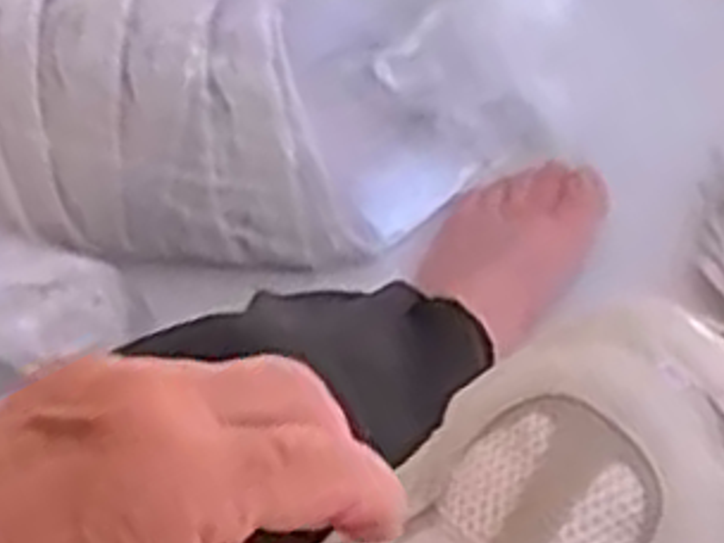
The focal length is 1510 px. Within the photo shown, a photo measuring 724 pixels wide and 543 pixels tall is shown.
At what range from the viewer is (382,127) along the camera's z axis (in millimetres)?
893

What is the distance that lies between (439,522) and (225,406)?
0.120m

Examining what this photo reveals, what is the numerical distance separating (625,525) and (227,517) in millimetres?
144

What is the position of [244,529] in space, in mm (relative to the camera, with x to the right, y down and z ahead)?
(-23, 51, 298)

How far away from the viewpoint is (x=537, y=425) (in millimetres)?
411

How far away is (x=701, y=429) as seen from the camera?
0.419 meters

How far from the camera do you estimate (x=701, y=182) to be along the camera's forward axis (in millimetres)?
911

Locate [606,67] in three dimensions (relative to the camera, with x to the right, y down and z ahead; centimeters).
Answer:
(15.2, -12.7, 94.0)

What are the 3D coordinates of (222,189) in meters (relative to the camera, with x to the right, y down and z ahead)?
(-0.076, -0.045, 0.818)

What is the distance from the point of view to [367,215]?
866 millimetres

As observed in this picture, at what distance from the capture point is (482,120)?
0.893m

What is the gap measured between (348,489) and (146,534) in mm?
47

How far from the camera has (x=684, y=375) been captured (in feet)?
1.380

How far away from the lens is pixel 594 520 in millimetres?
397

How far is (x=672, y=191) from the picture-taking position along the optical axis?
2.985ft

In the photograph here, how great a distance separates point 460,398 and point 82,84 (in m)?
0.407

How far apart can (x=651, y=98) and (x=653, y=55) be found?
0.031m
